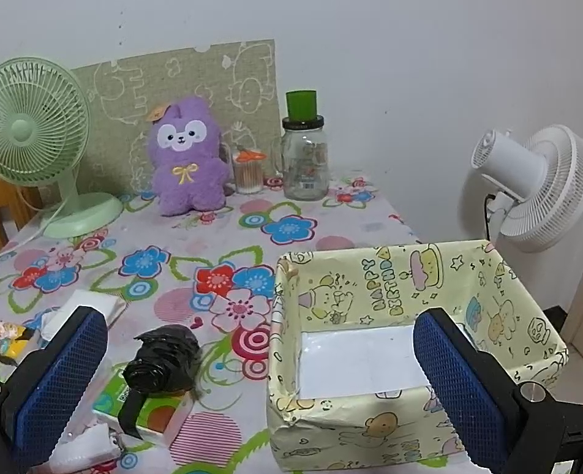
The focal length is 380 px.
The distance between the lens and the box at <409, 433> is 8.1 in.
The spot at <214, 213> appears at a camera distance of 25.4 in.
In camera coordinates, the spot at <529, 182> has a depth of 26.4 in.
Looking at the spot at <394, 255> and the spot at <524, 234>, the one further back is the spot at <524, 234>.
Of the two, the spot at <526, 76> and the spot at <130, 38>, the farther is the spot at <526, 76>.
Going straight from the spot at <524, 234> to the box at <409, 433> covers 25.0 in.
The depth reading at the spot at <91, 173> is 28.8 in.
